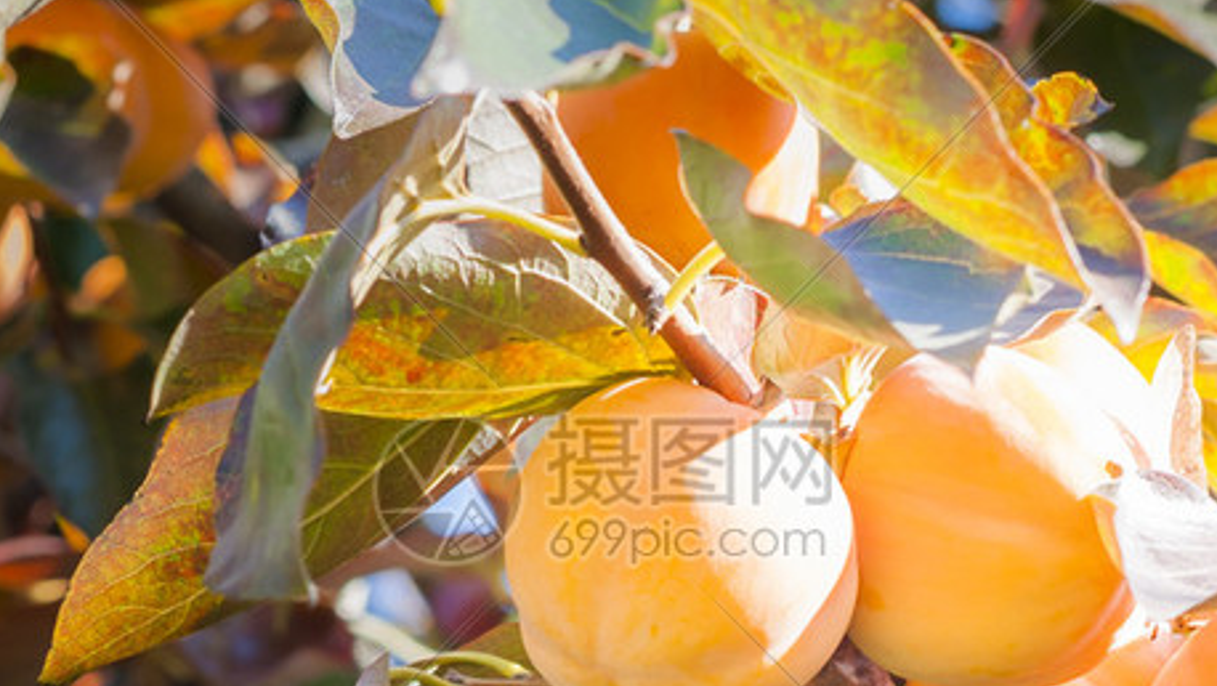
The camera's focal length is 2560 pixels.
> Is the ripe persimmon @ 678,557 nearer than 96 centimetres to the camera or not?
(a) Yes
(b) No
(a) Yes
> How much distance lies between the ripe persimmon @ 678,557 and the orange leaf @ 856,54, point to point?
(a) 92.1 centimetres
(b) 9.7 centimetres
(c) 43.5 centimetres
(d) 20.5 centimetres
(b) 9.7 centimetres
> What's the straight distance from the green leaf @ 426,328 over to point 1199,208?
(a) 13.2 centimetres
(b) 47.5 centimetres
(c) 7.0 centimetres
(d) 25.1 centimetres
(d) 25.1 centimetres
> Let me know whether the green leaf @ 426,328 is farther from the camera than 30 centimetres.
(a) Yes
(b) No
(a) Yes
> What's the depth to the orange leaf @ 856,54?
(a) 43.9 centimetres
(b) 23.8 centimetres
(a) 43.9 centimetres
